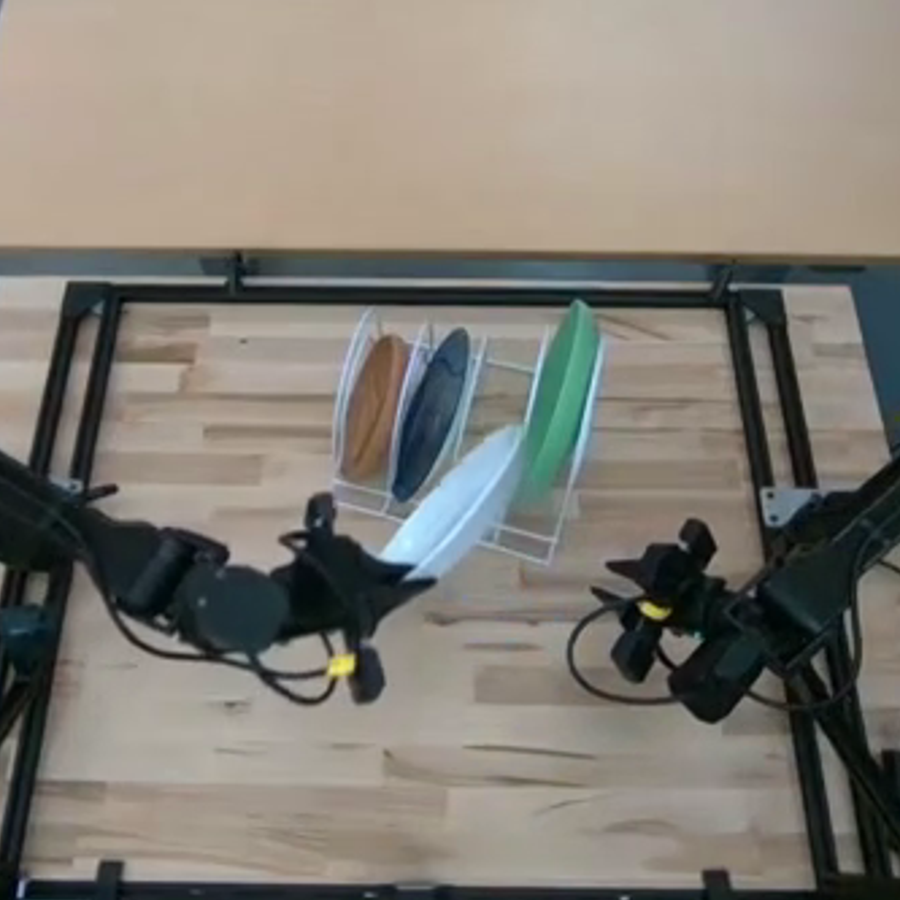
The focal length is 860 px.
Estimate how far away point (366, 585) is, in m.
0.760
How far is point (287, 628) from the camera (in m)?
0.703
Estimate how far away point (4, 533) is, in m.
0.887
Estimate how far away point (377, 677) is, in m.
0.682
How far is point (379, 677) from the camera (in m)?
0.683
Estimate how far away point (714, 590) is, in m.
0.850
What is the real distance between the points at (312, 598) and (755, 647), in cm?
40.4
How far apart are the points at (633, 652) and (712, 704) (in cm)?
9.9
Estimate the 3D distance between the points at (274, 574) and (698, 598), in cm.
42.4
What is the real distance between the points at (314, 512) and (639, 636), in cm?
35.5
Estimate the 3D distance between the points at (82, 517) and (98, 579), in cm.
5.1
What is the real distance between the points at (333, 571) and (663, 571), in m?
0.348
